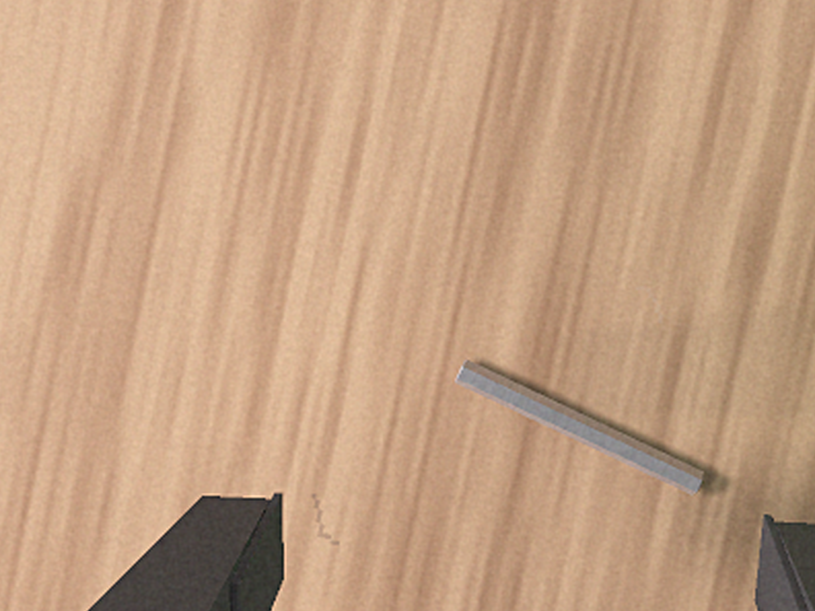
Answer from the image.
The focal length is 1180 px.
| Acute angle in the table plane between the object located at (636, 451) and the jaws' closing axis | 23° |
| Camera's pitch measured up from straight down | 8° |
